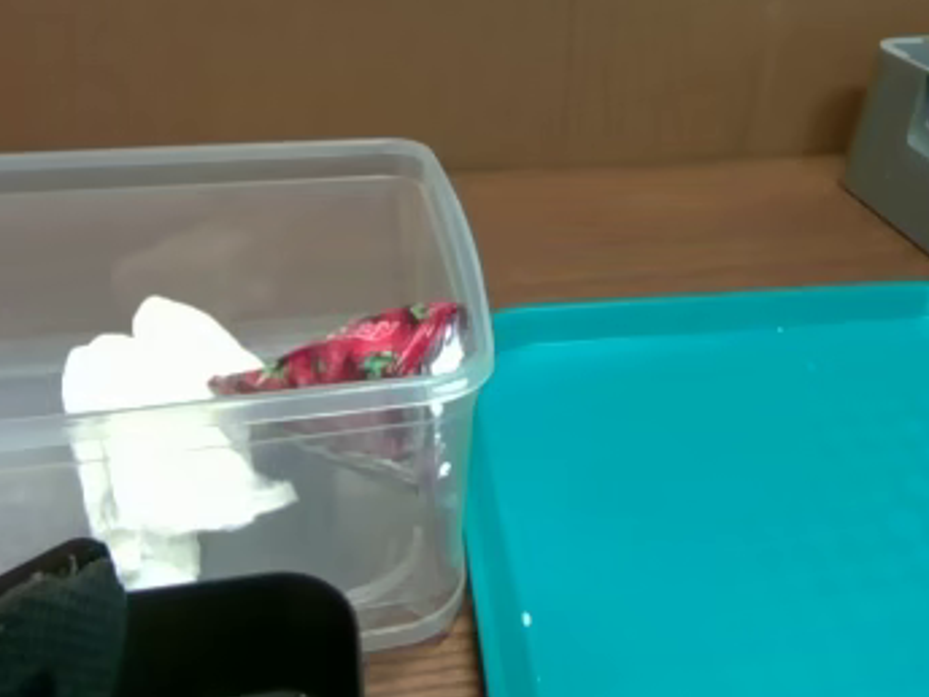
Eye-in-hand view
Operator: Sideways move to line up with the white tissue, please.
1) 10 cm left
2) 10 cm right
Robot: 1)
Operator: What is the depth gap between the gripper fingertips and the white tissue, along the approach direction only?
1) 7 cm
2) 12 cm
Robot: 2)
